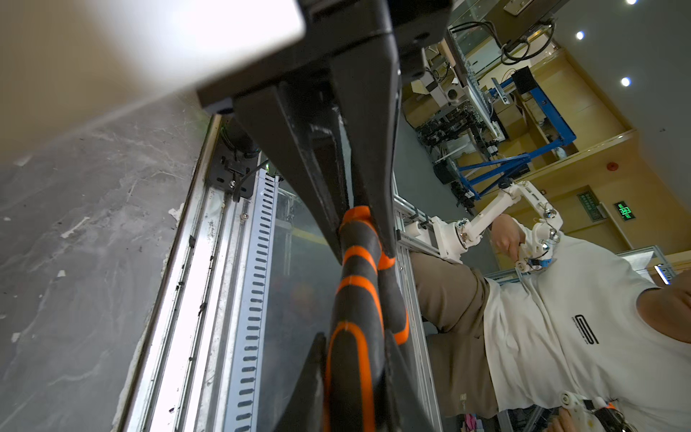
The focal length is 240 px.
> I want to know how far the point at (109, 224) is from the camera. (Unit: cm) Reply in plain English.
It's 26 centimetres away.
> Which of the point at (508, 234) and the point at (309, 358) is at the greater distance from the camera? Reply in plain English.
I'd go with the point at (508, 234).
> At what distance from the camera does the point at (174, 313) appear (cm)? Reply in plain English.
The point at (174, 313) sits about 27 centimetres away.
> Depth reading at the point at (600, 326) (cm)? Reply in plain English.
68 centimetres from the camera.
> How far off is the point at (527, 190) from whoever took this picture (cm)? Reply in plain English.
The point at (527, 190) sits about 73 centimetres away.
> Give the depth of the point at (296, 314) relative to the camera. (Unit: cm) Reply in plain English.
Approximately 39 centimetres.
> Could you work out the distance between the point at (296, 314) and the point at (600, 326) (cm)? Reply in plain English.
Roughly 86 centimetres in a straight line.
